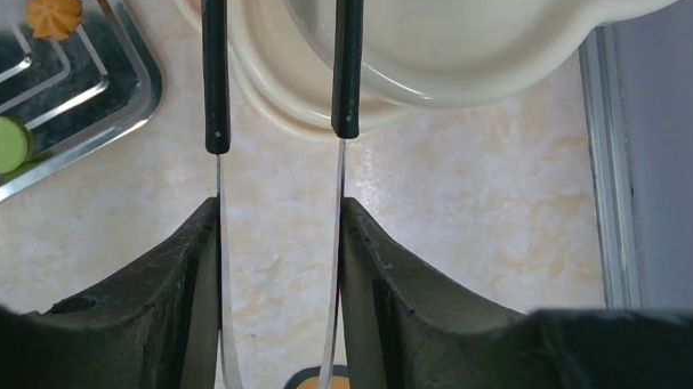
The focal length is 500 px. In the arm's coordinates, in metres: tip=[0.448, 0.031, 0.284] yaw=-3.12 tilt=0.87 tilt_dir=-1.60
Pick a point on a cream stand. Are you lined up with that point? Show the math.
Cream stand: pixel (612, 9)
Going straight down, the gripper lands at: (271, 161)
Error right in the picture ≈ 0.114 m
Error up in the picture ≈ 0.066 m
Picture right, in the arm's axes = (cos(yaw), sin(yaw)) = (cos(-3.12), sin(-3.12)) = (-1.000, -0.022)
Picture up, in the arm's axes = (-sin(yaw), cos(yaw)) = (0.022, -1.000)
Move = error right × picture right + error up × picture up = 0.114 × (-1.000, -0.022) + 0.066 × (0.022, -1.000) = (-0.113, -0.069) m
Goal = tip + move = (0.448, 0.031) + (-0.113, -0.069) = (0.335, -0.038) m
Distance to move = √((-0.113)² + (-0.069)²) = 0.132 m
Lined up (within 0.02 m)? 0.132 ≥ 0.02, so no
